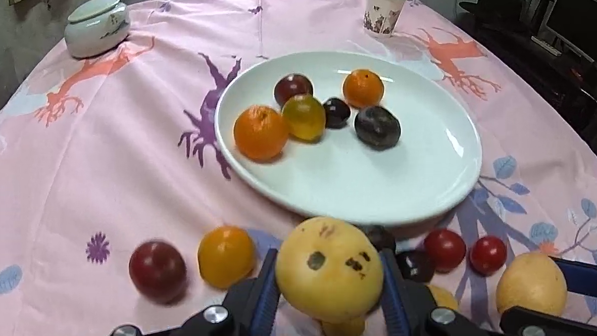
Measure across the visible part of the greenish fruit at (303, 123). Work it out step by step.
True span ≈ 4.3 cm
Edge pixels: (303, 95), (303, 142)
Span in pixels = 142 - 95 = 47 px
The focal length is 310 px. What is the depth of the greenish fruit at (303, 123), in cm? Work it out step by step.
Depth = focal length * true span / span in pixels = 310 * 4.3 / 47 = 28.4 cm
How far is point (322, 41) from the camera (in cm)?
46.6
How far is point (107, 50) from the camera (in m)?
0.422
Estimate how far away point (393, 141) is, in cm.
29.0
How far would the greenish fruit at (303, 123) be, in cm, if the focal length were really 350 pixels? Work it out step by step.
Depth = focal length * true span / span in pixels = 350 * 4.3 / 47 = 32.0 cm
